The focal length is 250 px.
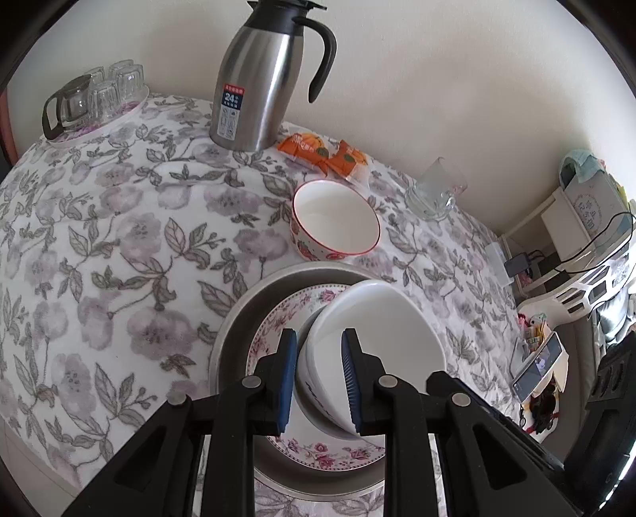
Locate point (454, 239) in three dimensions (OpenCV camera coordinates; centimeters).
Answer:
(29.9, -7.3, 46.7)

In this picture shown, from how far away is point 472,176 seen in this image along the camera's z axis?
1.659 feet

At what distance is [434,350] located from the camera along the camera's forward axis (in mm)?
172

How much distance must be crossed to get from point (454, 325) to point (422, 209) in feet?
0.74

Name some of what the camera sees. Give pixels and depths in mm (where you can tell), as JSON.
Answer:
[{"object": "steel thermos jug", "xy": [254, 75], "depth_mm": 247}, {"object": "floral plate", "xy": [278, 330]}, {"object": "grey metal dish", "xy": [235, 318], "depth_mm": 188}, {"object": "glass mug", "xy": [435, 191]}, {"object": "white bowl", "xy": [381, 330], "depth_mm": 185}]

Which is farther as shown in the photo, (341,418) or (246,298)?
(246,298)

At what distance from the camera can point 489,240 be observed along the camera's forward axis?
1.821ft

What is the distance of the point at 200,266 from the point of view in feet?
0.83

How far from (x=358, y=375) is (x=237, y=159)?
1.206ft

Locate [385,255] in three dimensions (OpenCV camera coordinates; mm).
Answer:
(105, -27, 363)

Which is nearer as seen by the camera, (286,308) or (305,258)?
(286,308)

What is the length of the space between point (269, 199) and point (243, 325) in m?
0.19

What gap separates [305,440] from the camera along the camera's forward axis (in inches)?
7.01

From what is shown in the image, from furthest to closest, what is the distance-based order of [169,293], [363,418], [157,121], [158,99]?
1. [158,99]
2. [157,121]
3. [169,293]
4. [363,418]

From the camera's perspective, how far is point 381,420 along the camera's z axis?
0.214 ft

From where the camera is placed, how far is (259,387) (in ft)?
0.25

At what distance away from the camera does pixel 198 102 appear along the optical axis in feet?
1.27

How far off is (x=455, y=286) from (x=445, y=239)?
11.0 cm
